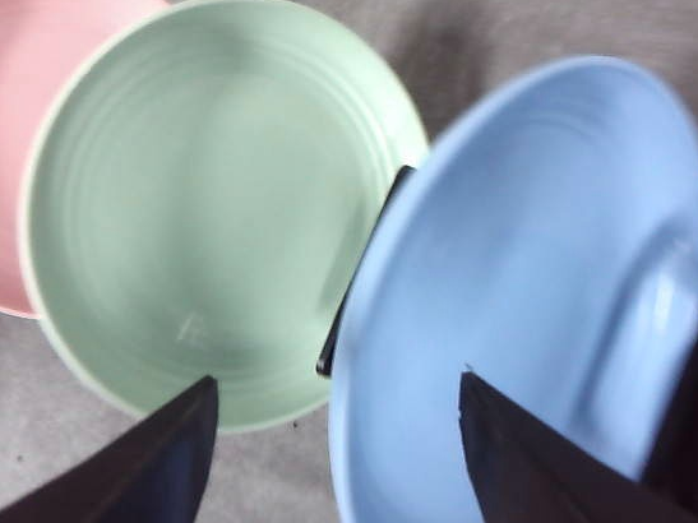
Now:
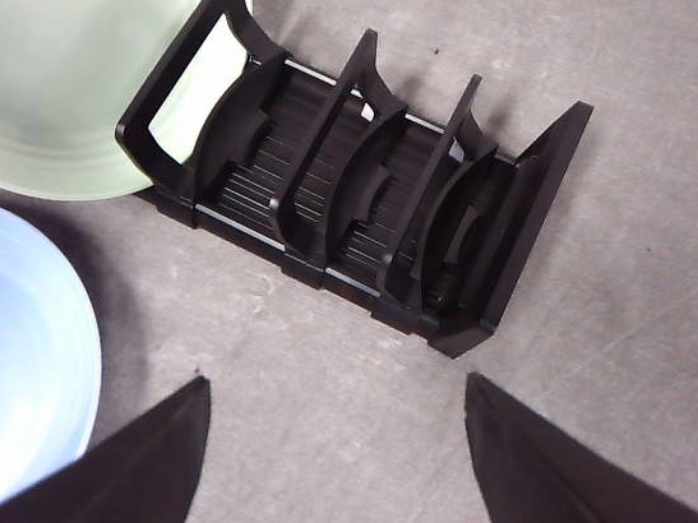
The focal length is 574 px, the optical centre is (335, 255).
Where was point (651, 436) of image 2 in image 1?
out of view
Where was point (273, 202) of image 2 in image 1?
hidden
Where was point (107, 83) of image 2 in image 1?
[302, 281]
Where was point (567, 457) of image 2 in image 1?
on the gripper
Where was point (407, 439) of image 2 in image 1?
out of view
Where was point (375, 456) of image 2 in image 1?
out of view
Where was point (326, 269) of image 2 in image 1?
hidden
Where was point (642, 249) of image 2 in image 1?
out of view
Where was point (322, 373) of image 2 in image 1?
out of view
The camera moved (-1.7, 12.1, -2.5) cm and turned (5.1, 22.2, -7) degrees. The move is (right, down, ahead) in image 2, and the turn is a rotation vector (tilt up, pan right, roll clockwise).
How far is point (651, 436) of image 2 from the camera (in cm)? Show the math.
Same point in image 1: out of view, so can't triangulate
Estimated depth ≈ 29.4 cm
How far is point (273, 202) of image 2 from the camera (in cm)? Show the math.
Same point in image 1: hidden, so can't triangulate
Estimated depth ≈ 24.7 cm
